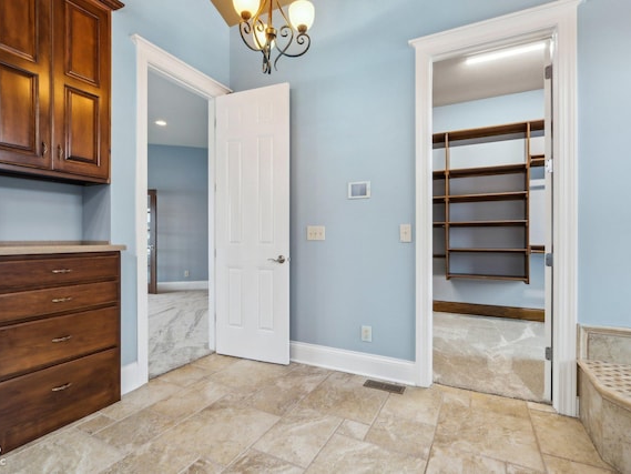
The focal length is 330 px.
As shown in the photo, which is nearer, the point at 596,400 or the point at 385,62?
the point at 596,400

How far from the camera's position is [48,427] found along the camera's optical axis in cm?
173

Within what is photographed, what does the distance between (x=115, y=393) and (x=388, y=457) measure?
1.70 m

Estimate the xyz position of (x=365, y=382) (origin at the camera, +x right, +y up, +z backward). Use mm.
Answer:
(369, -1079, -2445)

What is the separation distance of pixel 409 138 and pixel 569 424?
79.5 inches

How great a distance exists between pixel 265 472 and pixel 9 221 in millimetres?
1961

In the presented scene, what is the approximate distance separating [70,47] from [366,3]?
207 cm

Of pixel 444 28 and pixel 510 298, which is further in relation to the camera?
pixel 510 298

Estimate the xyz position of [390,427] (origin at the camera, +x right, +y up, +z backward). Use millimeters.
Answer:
(426, -1080, -1865)

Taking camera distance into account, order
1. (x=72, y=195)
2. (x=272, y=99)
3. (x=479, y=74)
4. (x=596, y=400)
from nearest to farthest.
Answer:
1. (x=596, y=400)
2. (x=72, y=195)
3. (x=272, y=99)
4. (x=479, y=74)

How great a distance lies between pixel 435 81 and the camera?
12.6ft

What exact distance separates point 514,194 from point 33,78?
4629 mm

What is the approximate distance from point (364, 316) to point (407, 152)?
1.29 metres

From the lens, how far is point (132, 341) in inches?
90.1

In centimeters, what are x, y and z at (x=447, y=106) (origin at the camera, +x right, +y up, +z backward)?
(181, 180, -455)

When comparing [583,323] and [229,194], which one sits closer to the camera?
[583,323]

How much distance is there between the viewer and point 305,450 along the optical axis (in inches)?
65.5

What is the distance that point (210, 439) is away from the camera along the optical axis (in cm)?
174

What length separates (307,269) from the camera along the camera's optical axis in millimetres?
2806

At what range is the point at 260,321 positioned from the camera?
2810 millimetres

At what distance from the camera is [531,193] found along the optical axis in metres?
4.19

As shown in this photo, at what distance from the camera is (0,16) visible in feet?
5.22

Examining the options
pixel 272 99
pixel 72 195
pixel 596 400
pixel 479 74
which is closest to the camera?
pixel 596 400
